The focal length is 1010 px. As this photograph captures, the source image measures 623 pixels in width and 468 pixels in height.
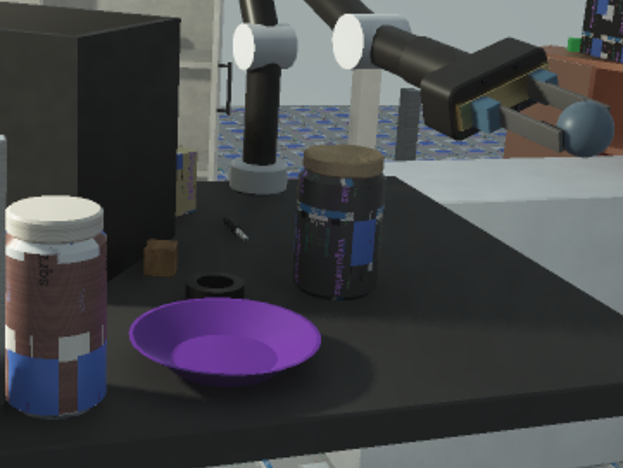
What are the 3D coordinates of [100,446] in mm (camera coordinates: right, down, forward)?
(-132, 133, 631)

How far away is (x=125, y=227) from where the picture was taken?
907 millimetres

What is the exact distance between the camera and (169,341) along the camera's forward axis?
2.507ft

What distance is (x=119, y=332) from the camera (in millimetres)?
791

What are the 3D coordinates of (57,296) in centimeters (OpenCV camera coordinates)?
(-15.7, 3.8, 62.1)

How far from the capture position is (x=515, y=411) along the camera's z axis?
73.7 cm

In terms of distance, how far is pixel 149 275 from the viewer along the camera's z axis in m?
0.91

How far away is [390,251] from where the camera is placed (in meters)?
1.03

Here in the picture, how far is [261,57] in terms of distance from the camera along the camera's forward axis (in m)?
1.14

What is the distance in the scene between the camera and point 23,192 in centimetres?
82.6

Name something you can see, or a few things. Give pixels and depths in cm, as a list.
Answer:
- block [161,258]: 90.7 cm
- plate [225,339]: 78.2 cm
- jar [56,306]: 62.3 cm
